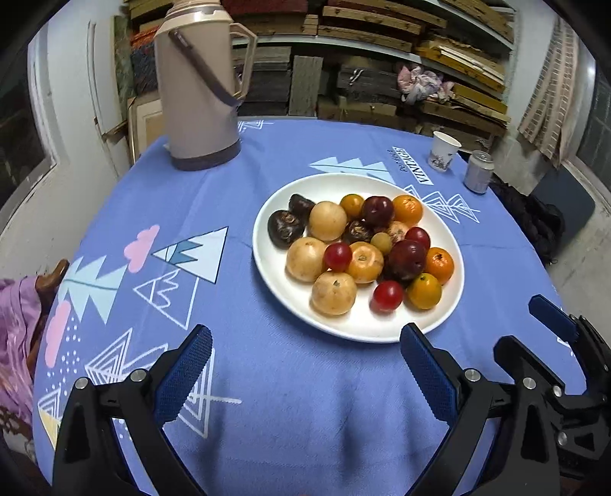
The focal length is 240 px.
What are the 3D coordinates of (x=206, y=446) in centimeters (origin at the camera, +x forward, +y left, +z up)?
(14.0, 8.7, -16.2)

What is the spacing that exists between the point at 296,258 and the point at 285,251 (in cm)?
4.5

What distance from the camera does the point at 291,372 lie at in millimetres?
195

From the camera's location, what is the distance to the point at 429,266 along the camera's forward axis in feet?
0.77

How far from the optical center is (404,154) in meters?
0.51

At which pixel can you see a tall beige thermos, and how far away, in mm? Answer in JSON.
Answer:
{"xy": [201, 84], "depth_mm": 281}

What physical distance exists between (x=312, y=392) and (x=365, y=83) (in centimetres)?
145.1

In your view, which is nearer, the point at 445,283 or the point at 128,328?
the point at 128,328

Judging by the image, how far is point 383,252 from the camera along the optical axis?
0.25 metres

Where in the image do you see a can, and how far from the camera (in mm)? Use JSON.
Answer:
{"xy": [478, 172], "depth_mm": 391}

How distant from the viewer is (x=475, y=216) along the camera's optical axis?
0.37m

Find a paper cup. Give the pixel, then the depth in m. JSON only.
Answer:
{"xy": [443, 151], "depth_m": 0.432}

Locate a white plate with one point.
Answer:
[355,330]

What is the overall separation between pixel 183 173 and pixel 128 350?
35.2 cm

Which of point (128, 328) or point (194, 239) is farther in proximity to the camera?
point (194, 239)

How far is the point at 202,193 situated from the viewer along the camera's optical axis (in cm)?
35.6

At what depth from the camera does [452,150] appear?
41.9cm

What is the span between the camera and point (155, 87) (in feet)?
2.96

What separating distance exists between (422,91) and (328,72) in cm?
70.3

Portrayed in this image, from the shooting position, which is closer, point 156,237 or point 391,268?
point 391,268

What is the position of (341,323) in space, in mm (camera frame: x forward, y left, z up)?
(218, -33, -61)
